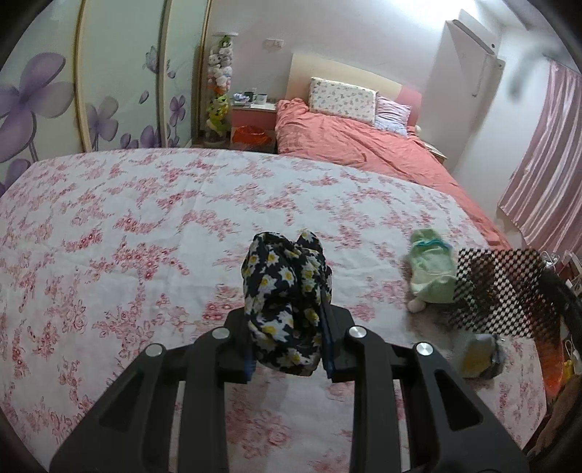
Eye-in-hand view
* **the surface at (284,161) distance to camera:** 14.8 in.
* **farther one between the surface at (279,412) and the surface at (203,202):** The surface at (203,202).
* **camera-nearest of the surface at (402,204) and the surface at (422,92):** The surface at (402,204).
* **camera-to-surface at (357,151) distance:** 47.6 in.
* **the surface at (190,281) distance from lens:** 7.2 in.
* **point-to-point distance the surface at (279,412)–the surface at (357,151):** 52.0 in.
